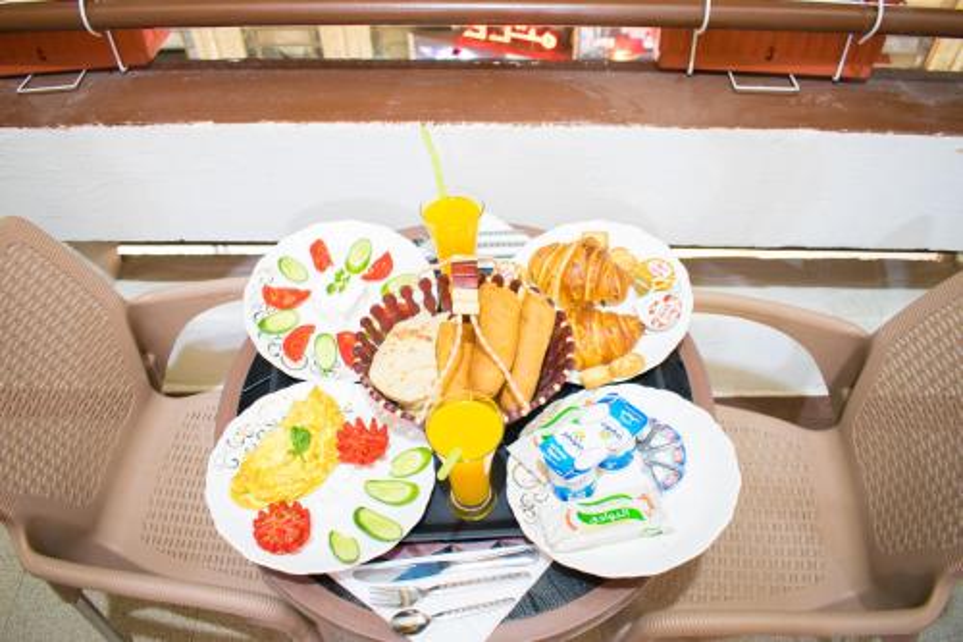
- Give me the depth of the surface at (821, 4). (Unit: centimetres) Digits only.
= 128.2
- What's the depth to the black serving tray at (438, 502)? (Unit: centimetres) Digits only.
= 97.4
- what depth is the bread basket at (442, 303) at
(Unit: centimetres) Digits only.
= 106.7
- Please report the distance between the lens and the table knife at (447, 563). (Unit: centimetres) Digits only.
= 92.4
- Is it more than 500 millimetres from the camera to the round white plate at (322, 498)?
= Yes
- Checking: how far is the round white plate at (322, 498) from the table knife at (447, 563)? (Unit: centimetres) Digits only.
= 15.3
